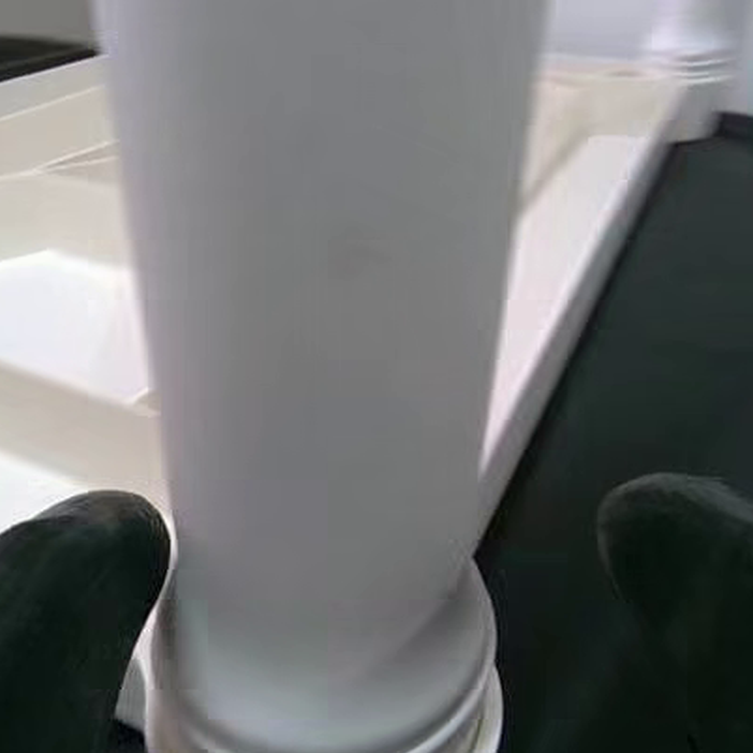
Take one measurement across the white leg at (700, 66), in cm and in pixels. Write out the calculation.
True size: about 5.2 cm
Edge pixels: (645, 54), (734, 74)
Size in pixels = sqrt((734 - 645)^2 + (74 - 54)^2) = 91 px
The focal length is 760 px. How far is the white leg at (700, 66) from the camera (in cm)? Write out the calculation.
Distance from the camera = focal length * true size / size in pixels = 760 * 5.2 / 91 = 43.4 cm
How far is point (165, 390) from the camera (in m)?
0.08
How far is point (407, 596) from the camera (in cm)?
8.3
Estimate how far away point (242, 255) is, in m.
0.06
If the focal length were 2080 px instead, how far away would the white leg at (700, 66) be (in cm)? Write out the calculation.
Distance from the camera = focal length * true size / size in pixels = 2080 * 5.2 / 91 = 118.9 cm
